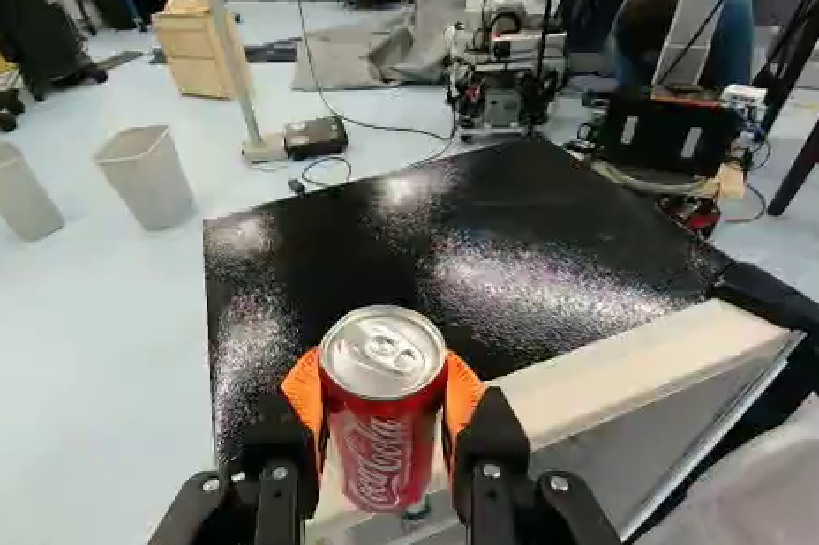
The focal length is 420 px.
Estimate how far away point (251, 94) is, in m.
3.33
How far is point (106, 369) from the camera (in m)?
1.40
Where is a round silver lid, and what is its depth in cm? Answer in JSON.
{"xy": [382, 351], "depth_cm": 19.0}
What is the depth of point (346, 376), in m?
0.18
